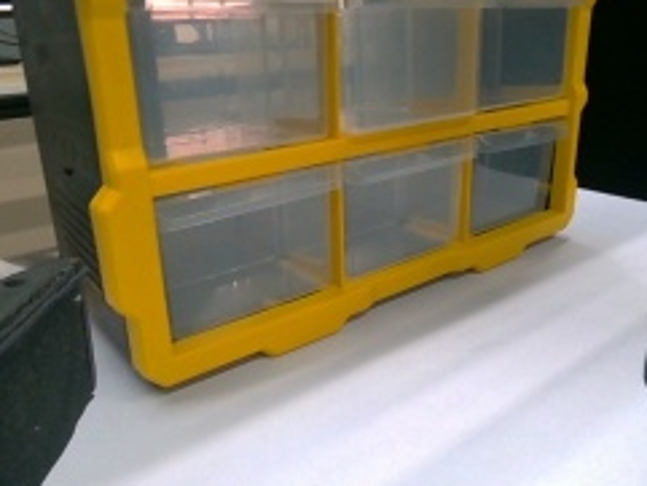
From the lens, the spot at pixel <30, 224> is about 135.6 cm away.
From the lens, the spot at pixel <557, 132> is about 47.9 cm away.
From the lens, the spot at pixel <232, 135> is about 30.3 cm away.
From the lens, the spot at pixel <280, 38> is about 30.5 cm away.
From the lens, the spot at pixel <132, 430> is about 28.2 cm away.
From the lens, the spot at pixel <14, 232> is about 133.5 cm away.
